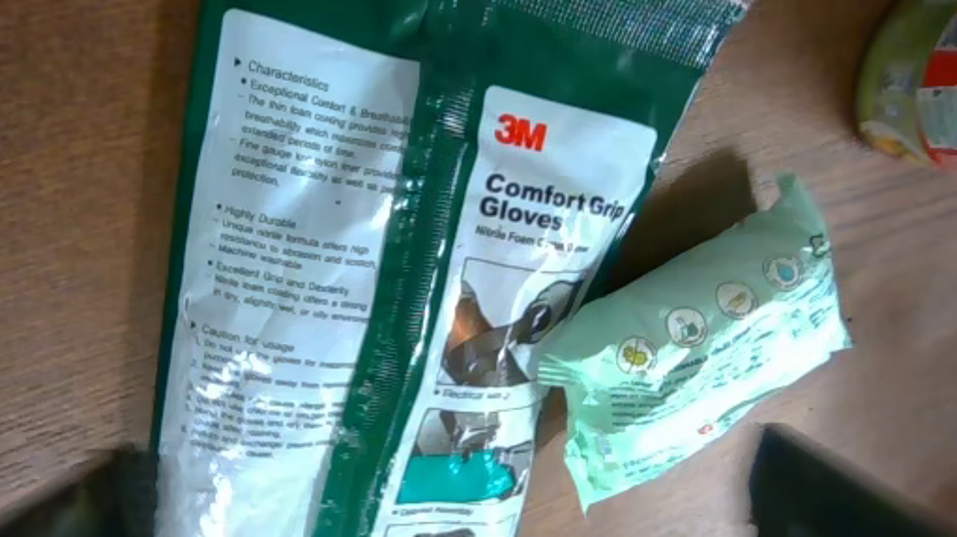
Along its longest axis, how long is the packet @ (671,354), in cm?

Around 10.1 centimeters

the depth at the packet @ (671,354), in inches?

Around 7.3 inches

